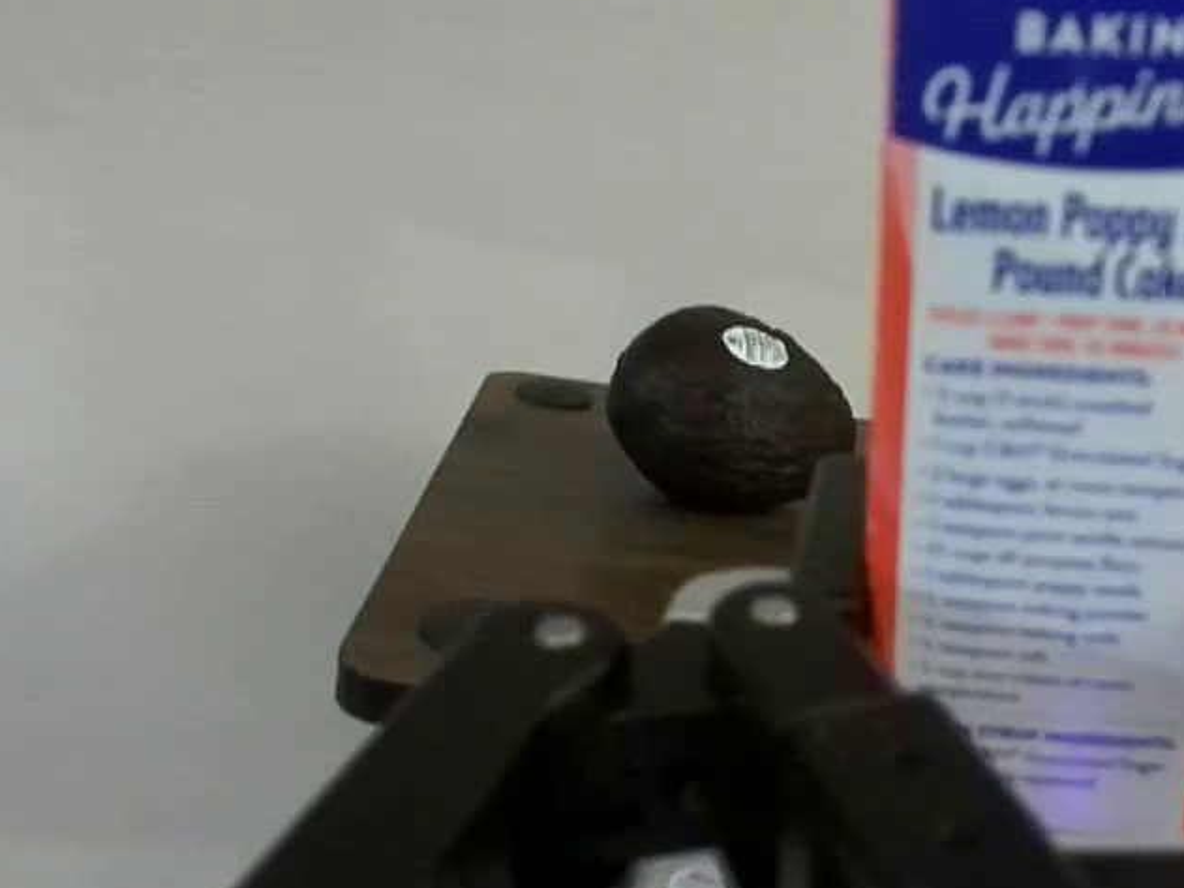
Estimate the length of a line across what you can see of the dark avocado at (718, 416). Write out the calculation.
Actual size ~ 6.9 cm
Edges: (649, 483), (797, 341)
Size in the image = sqrt((797 - 649)**2 + (483 - 341)**2) = 205 px
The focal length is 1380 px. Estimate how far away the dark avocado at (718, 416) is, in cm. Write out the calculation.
Depth = focal length * actual size / size in the image = 1380 * 6.9 / 205 = 46.4 cm
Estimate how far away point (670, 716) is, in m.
0.117
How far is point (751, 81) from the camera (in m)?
0.691
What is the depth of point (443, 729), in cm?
10.6
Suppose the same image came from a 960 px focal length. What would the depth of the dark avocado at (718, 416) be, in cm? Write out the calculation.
Depth = focal length * actual size / size in the image = 960 * 6.9 / 205 = 32.3 cm
